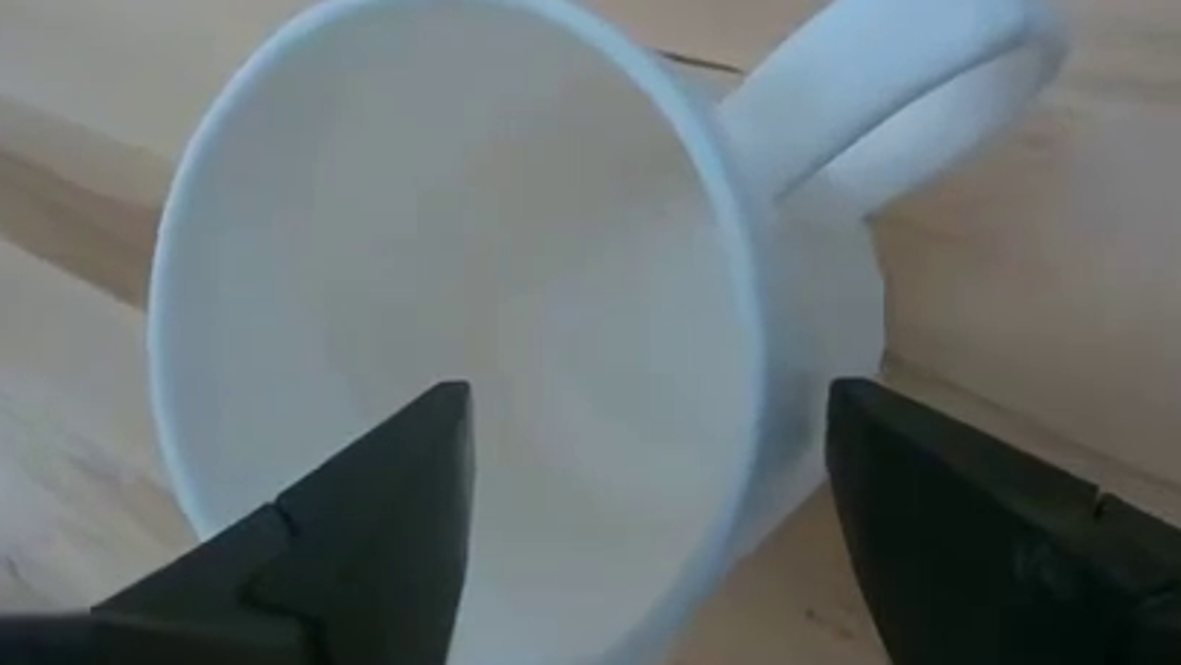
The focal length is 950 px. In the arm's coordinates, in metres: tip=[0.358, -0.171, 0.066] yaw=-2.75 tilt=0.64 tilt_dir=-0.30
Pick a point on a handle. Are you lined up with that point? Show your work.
Handle: at (917, 65)
Spot straight below the gripper: (836, 356)
Offset right in the image ≈ 0.028 m
Offset up in the image ≈ 0.039 m
Image right, in the arm's axes = (cos(yaw), sin(yaw)) = (cos(-2.75), sin(-2.75)) = (-0.924, -0.382)
Image up, in the arm's axes = (-sin(yaw), cos(yaw)) = (0.382, -0.924)
Move = offset right × image right + offset up × image up = 0.028 × (-0.924, -0.382) + 0.039 × (0.382, -0.924) = (-0.011, -0.047) m
New position = tip + move = (0.358, -0.171) + (-0.011, -0.047) = (0.347, -0.218) m
Distance to move = √((-0.011)² + (-0.047)²) = 0.048 m
Lined up (within 0.02 m)? 0.048 ≥ 0.02, so no
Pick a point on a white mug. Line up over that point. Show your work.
White mug: at (482, 211)
Spot straight below the gripper: (836, 356)
Offset right in the image ≈ -0.049 m
Offset up in the image ≈ 0.027 m
Image right, in the arm's axes = (cos(yaw), sin(yaw)) = (cos(-2.75), sin(-2.75)) = (-0.924, -0.382)
Image up, in the arm's axes = (-sin(yaw), cos(yaw)) = (0.382, -0.924)
Move = offset right × image right + offset up × image up = -0.049 × (-0.924, -0.382) + 0.027 × (0.382, -0.924) = (0.056, -0.006) m
New position = tip + move = (0.358, -0.171) + (0.056, -0.006) = (0.414, -0.177) m
Distance to move = √(0.056² + (-0.006)²) = 0.056 m
Lined up before the move (within 0.02 m)? 0.056 ≥ 0.02, so no
